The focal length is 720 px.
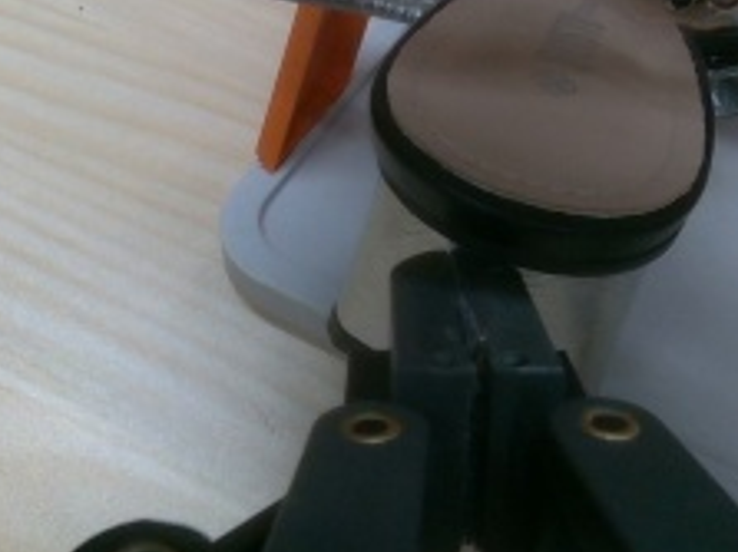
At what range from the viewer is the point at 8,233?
0.181 metres

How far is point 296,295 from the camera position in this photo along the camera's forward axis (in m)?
0.163

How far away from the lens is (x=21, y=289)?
17.2cm

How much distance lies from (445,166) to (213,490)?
9.0cm

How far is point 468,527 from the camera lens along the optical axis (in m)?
0.080

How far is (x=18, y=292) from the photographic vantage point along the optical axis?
171 millimetres

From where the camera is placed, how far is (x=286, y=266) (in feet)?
0.547

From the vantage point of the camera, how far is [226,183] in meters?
0.193

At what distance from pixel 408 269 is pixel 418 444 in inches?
1.36

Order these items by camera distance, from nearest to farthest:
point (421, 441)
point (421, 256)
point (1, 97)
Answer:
point (421, 441) < point (421, 256) < point (1, 97)

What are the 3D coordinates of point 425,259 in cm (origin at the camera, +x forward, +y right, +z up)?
(10.2, 0.8, 0.2)

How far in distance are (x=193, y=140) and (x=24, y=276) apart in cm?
5.8

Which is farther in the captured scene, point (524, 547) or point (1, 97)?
point (1, 97)

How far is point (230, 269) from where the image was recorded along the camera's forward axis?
0.171 metres

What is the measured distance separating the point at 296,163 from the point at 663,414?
0.342ft

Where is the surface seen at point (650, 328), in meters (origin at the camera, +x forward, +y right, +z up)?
(0.163, 0.064, -0.012)

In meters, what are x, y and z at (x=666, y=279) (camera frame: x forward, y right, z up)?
(0.170, 0.071, -0.001)

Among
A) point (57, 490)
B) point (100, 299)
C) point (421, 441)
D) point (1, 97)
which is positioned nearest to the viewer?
point (421, 441)

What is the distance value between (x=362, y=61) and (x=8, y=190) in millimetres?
101

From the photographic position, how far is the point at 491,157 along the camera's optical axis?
94mm

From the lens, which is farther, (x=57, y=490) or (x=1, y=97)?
(x=1, y=97)

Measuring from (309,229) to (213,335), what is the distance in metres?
0.033

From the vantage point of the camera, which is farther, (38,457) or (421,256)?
(38,457)
